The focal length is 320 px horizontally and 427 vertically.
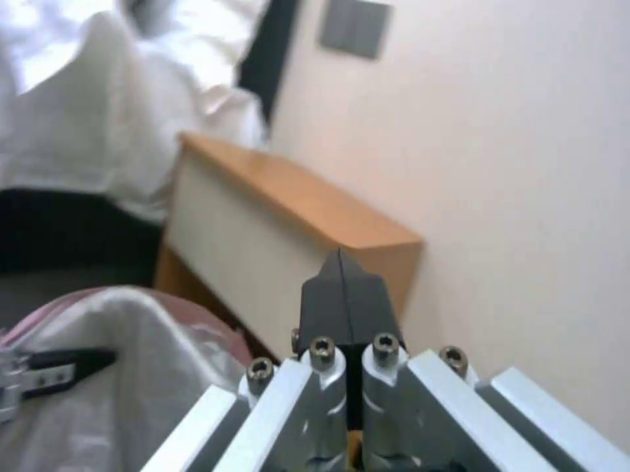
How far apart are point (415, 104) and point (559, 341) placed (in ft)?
1.378

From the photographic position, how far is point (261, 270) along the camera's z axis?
0.473 meters

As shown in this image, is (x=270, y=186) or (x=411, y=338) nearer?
(x=270, y=186)

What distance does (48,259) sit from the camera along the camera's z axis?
54.8cm

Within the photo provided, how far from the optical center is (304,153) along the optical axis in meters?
0.829

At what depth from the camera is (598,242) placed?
50.6 cm

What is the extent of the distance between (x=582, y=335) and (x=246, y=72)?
2.656 feet

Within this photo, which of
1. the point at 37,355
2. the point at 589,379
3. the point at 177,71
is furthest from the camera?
the point at 177,71

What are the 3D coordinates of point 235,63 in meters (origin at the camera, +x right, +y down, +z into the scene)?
(-0.190, -0.310, 0.755)

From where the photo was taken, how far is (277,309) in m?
0.460

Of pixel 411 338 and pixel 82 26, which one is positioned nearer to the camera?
pixel 82 26

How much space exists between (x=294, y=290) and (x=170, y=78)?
16.90 inches

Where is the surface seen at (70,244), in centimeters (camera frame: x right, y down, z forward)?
(-44.1, 1.0, 56.7)

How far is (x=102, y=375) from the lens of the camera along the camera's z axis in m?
0.225

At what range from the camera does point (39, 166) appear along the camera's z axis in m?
0.454

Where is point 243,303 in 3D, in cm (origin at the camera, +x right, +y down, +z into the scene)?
(-11.3, 7.7, 49.8)

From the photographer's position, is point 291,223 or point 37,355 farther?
point 291,223

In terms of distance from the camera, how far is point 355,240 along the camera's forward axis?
427mm

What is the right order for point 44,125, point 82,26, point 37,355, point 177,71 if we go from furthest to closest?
point 177,71 → point 44,125 → point 82,26 → point 37,355

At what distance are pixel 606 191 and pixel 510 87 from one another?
19.8 cm

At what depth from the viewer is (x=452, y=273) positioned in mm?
631

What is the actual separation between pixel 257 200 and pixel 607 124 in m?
0.553

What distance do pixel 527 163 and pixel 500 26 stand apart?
0.643 ft
